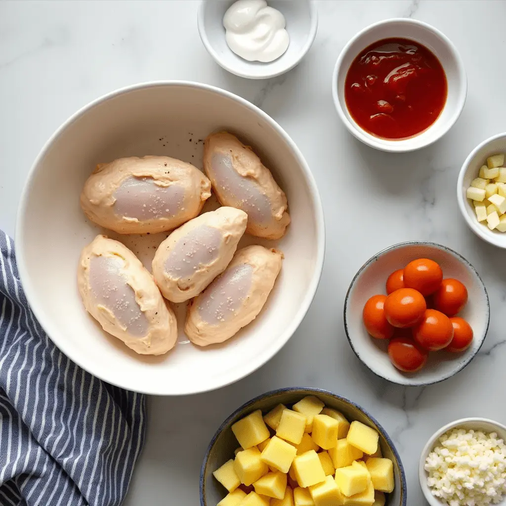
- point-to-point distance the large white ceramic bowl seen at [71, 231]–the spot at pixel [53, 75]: 0.13 meters
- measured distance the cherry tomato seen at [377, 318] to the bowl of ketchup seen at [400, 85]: 0.18 meters
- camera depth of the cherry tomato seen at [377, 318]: 0.61 meters
